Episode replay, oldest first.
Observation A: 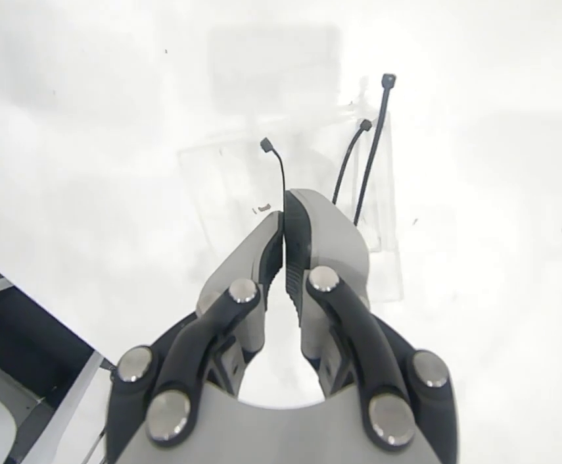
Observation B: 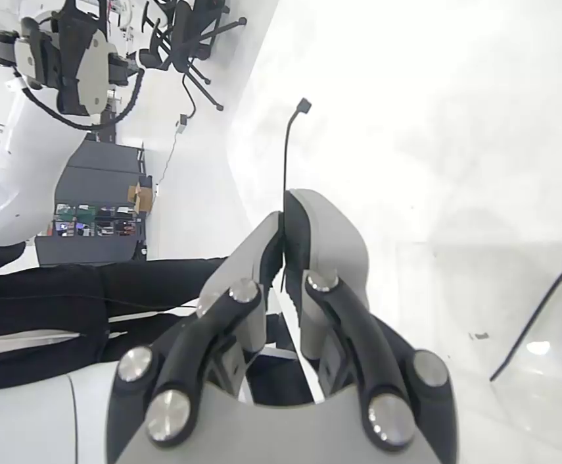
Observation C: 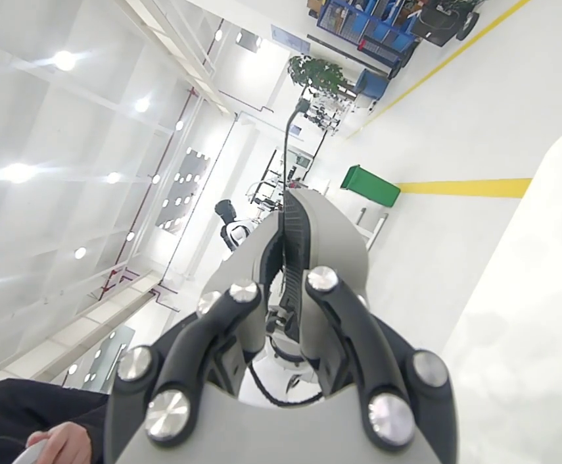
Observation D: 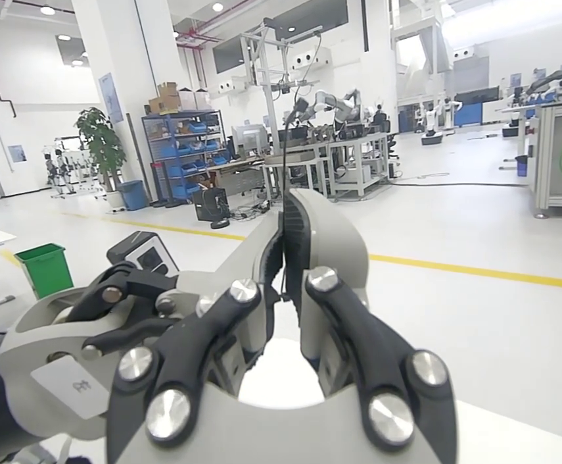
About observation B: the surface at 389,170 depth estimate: 25.0 centimetres
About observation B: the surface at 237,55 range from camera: 205.4 centimetres
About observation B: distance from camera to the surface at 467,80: 19.6 centimetres
